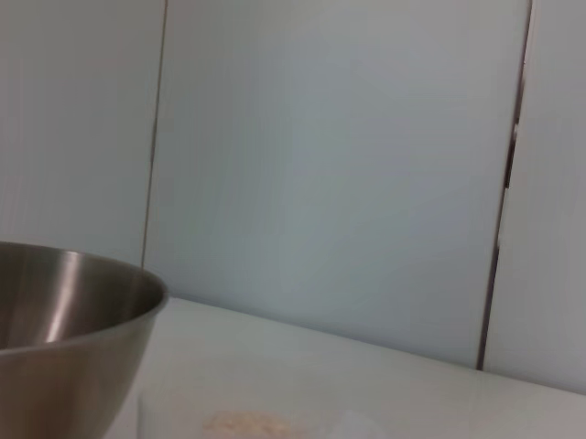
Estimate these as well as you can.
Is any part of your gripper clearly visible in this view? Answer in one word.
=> No
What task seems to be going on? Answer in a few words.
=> Unclear, perhaps food preparation
Work out how far the spot at pixel (104, 224) is from the camera's viewpoint. (in centimetres)
=> 72.8 cm
Which would the camera see as farther away: the bowl at (70, 324) or the spot at pixel (319, 82)?
=> the spot at pixel (319, 82)
Between the spot at pixel (52, 422) and the spot at pixel (268, 305), what's closest to the camera?
=> the spot at pixel (52, 422)
Camera distance of the spot at pixel (73, 136) (centimetres)?
=> 74.0 cm
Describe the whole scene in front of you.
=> A shiny metal bowl is partly in view on the left, resting near a white surface. Behind it is a wall of plain pale panels with dark vertical seams between them. At the bottom edge there is a blurry whitish object with something light orange or tan in it.
